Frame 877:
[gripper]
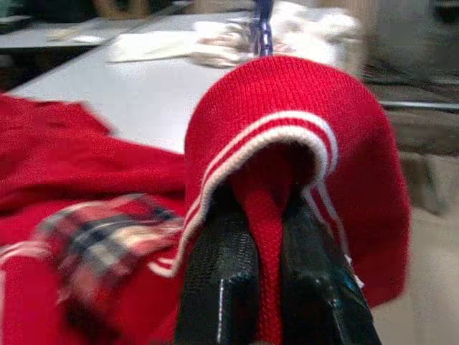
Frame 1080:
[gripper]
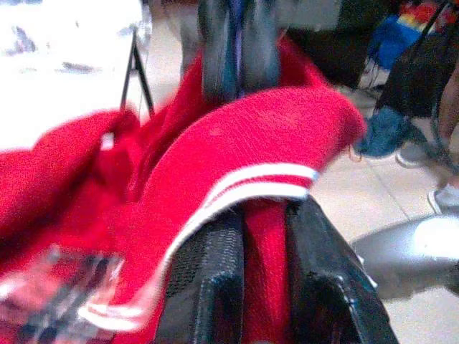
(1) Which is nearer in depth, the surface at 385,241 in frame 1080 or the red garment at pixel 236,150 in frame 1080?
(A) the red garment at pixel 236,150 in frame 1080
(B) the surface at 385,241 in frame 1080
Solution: A
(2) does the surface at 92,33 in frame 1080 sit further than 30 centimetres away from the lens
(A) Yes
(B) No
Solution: A
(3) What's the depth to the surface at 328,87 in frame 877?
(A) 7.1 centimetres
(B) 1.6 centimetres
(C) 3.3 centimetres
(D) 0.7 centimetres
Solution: A
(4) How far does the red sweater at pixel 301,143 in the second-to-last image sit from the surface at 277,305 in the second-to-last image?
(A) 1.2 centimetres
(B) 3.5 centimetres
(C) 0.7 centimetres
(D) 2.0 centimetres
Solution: B
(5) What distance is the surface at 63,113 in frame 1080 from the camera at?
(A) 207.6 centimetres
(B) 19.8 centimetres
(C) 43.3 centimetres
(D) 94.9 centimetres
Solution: C
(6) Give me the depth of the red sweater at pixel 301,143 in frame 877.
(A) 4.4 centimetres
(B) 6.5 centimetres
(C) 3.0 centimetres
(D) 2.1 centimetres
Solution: B
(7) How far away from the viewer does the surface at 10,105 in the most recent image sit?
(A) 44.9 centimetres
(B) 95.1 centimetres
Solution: A
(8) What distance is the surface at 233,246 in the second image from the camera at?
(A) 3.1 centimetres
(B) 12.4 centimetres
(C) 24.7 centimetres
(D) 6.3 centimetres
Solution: D
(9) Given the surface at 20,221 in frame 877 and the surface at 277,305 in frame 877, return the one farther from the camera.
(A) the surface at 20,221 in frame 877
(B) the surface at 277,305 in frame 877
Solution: A
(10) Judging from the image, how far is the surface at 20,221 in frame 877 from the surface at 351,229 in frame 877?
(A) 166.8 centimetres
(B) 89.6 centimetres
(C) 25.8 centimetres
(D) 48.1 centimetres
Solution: C
